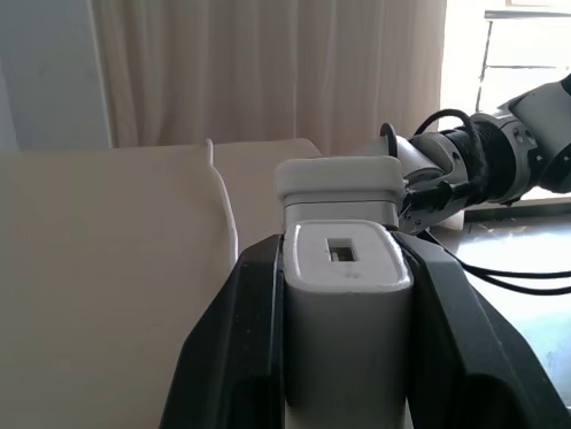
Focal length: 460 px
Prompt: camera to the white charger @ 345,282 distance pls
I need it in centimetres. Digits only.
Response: 7.2

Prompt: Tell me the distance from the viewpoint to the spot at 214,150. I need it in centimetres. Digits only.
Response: 64.4

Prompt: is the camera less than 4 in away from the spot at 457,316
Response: Yes.

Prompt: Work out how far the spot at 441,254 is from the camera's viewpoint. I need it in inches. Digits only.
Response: 3.2

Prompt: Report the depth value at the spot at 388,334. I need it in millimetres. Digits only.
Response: 73

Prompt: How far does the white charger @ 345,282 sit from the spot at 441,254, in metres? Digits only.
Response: 0.021

